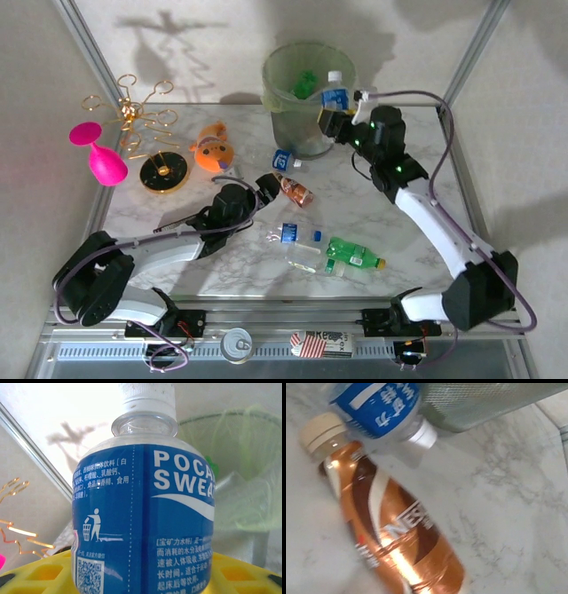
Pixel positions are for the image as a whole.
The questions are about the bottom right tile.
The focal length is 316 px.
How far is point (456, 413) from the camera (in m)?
0.32
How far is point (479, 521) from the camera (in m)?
0.38
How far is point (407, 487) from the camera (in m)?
0.31
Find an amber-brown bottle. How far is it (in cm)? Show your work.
Position in the image: (393, 542)
Endpoints: (352, 535), (410, 494)
Span in pixels = sqrt((410 - 352)^2 + (535 - 494)^2) = 71 px
Physical span: about 4.9 cm
Depth = focal length * physical span / span in pixels = 316 * 4.9 / 71 = 21.8 cm
